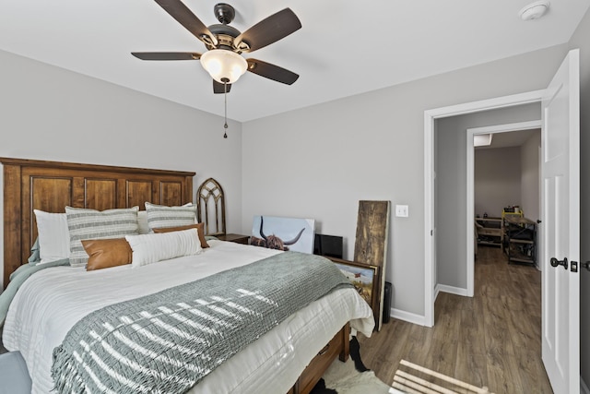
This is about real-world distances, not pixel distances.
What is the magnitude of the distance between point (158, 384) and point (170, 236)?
4.96 ft

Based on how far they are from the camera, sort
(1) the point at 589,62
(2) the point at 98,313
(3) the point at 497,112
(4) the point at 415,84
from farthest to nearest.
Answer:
(3) the point at 497,112, (4) the point at 415,84, (1) the point at 589,62, (2) the point at 98,313

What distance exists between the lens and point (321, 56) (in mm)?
2246

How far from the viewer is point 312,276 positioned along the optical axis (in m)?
1.78

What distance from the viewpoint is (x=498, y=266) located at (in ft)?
15.3

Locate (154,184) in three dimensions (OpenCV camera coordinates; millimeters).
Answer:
(-1630, -150, 3035)

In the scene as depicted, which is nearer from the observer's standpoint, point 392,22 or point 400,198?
point 392,22

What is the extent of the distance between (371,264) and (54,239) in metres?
2.86

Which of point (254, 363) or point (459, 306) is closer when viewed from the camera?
point (254, 363)

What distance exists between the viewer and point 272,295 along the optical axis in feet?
4.73

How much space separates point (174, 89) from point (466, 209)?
389cm

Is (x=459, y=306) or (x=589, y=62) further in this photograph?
(x=459, y=306)

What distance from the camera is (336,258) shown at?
311cm

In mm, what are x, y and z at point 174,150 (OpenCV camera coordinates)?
(-1516, -581, 3299)

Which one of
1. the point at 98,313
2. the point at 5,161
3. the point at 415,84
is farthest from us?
the point at 415,84

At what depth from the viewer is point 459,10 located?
5.52 ft

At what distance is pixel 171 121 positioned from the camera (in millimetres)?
3270

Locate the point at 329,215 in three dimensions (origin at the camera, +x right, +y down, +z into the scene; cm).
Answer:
(44, 24, 335)

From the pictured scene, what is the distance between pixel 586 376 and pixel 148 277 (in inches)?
112

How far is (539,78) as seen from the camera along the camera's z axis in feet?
7.06

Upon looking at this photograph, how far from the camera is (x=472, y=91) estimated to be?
7.95 feet

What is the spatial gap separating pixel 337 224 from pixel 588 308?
6.96 ft

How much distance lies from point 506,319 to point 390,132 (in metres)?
2.32
